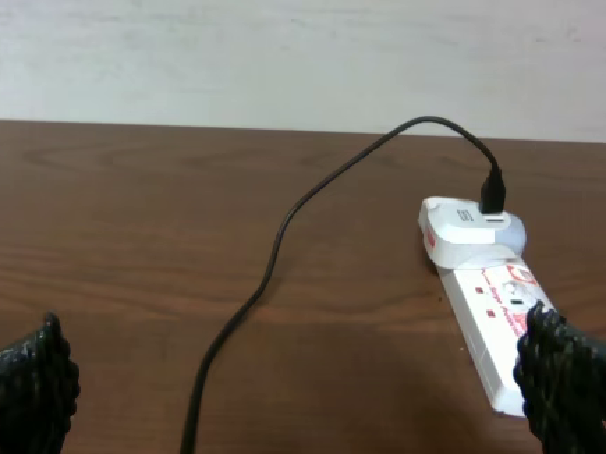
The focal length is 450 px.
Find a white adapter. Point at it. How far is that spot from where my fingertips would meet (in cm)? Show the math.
Where the fingertips would meet: pixel (285, 367), depth: about 9.5 cm
White adapter: pixel (475, 243), depth: about 32.6 cm
Forward = object depth - fingertip depth = 32.6 - 9.5 = 23.1 cm
Right of the fingertips: about 13.7 cm
Down from the fingertips: about -0.5 cm
Total distance = sqrt(forward^2 + right^2 + down^2) = sqrt(23.1^2 + 13.7^2 + (-0.5)^2) = 26.9 cm
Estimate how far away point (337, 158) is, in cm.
55.0
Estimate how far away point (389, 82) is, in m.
0.583
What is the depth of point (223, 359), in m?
0.292
